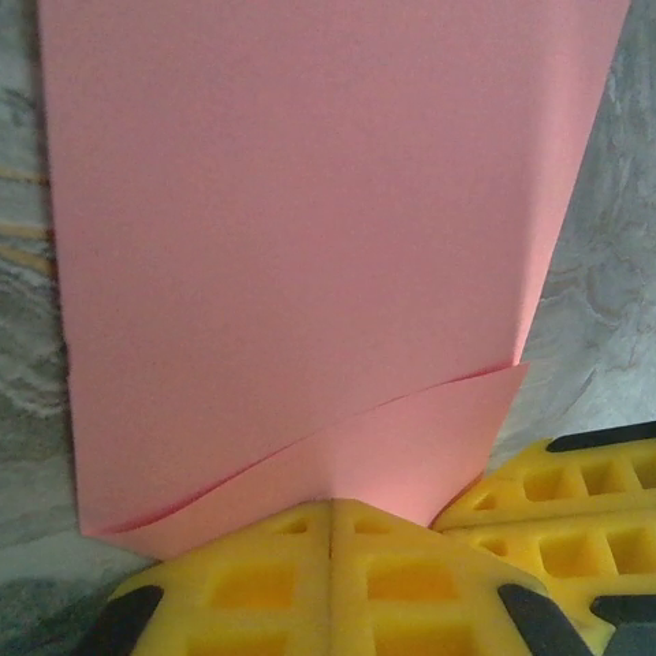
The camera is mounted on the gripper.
the sheet at pixel (312, 246) distance from fingertips (meters) = 0.05
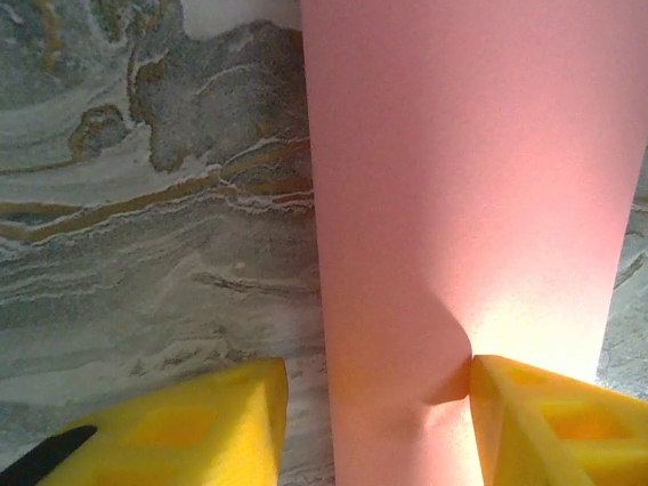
the folded pink paper at pixel (479, 177) distance from fingertips (meters) = 0.05
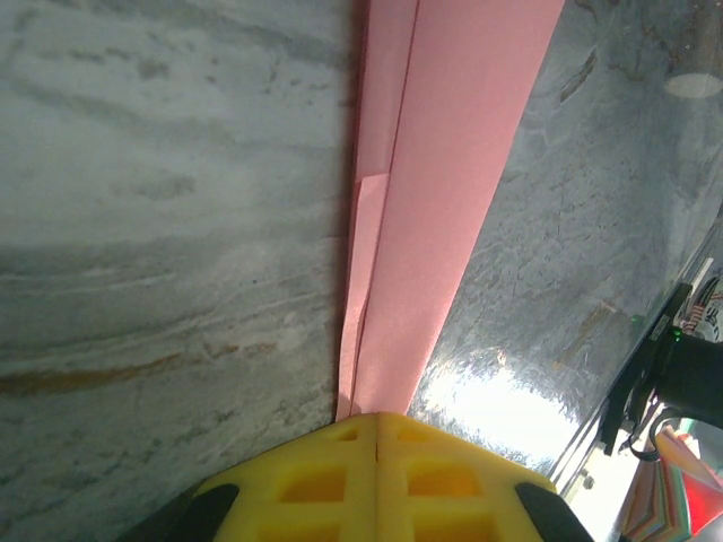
the paper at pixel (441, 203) distance from fingertips (meters) = 0.05
